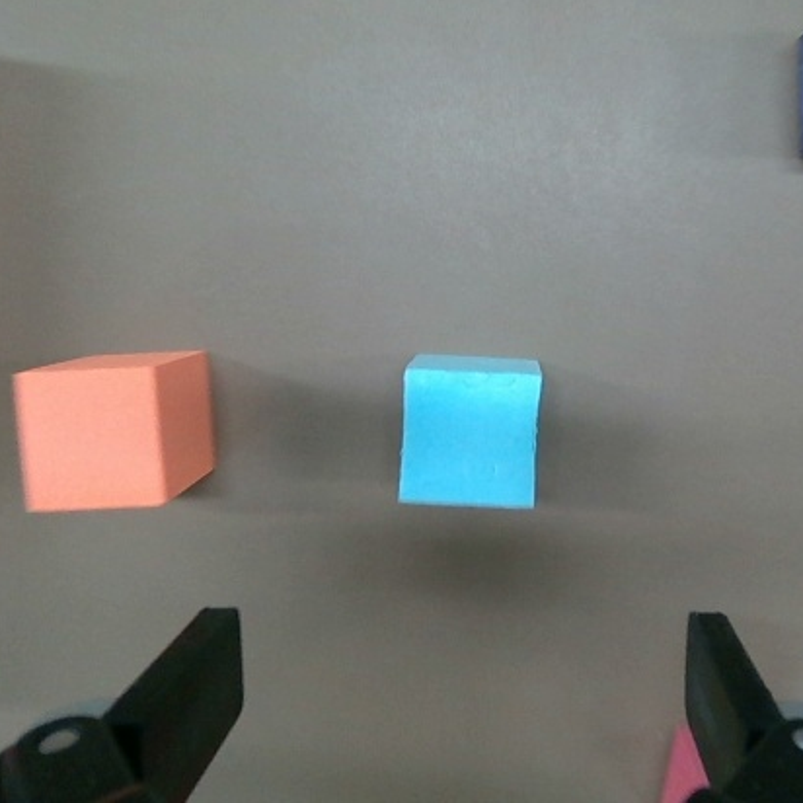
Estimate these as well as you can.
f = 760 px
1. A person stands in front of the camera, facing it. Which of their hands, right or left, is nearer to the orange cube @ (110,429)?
right
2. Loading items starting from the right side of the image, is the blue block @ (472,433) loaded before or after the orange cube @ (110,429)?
before
